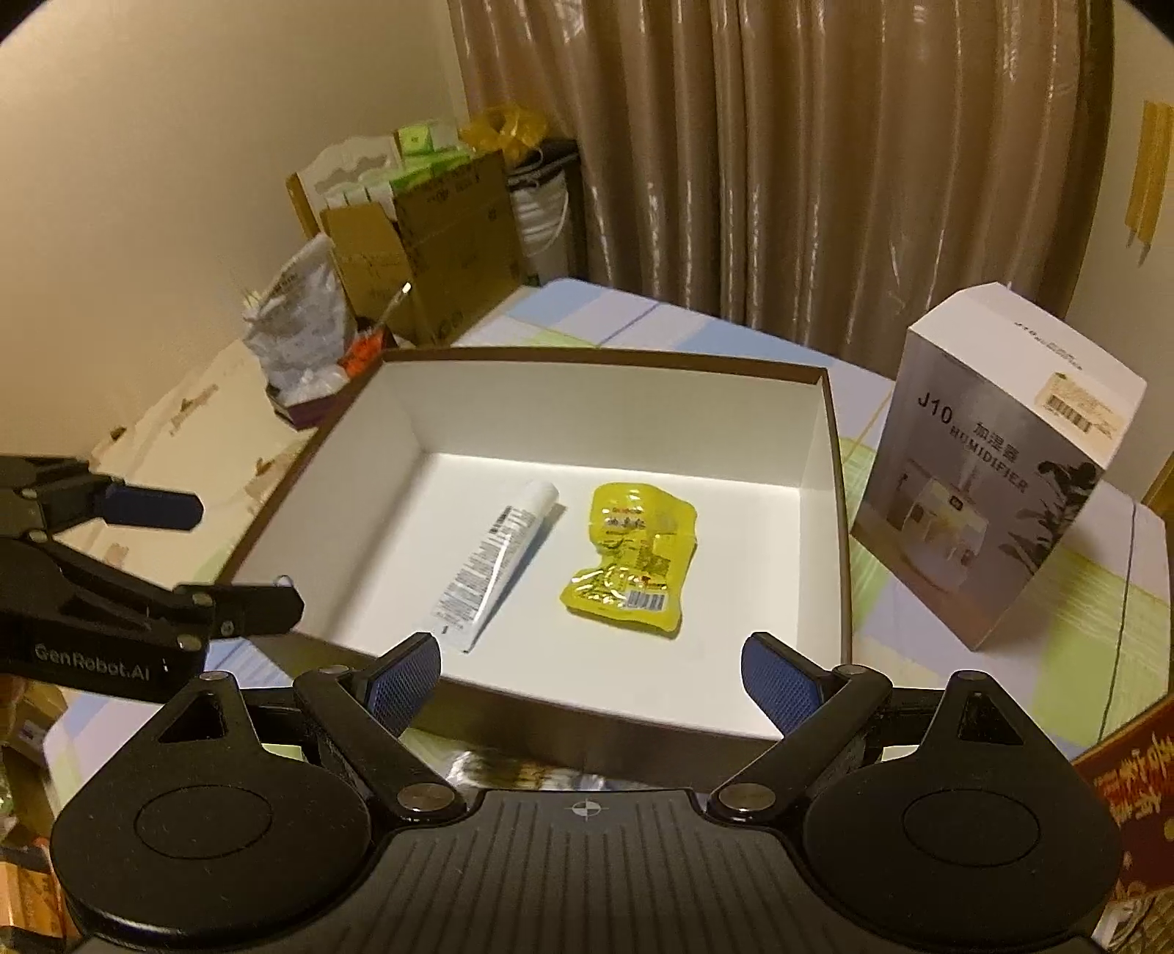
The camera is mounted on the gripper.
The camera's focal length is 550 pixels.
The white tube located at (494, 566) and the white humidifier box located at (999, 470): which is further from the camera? white tube
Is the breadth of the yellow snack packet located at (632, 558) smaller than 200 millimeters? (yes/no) yes
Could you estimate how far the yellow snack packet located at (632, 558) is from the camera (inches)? 14.7
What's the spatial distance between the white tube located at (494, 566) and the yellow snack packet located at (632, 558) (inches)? 3.8
